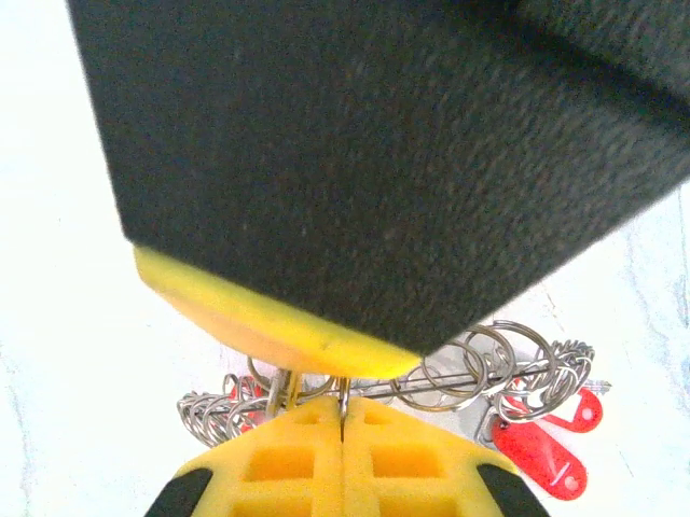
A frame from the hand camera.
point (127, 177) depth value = 3.9 cm.
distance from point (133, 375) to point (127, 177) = 25.7 cm.
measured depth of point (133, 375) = 25.9 cm.
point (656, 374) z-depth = 20.8 cm.
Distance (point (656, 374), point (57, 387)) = 34.2 cm.
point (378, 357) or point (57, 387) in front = Point (378, 357).
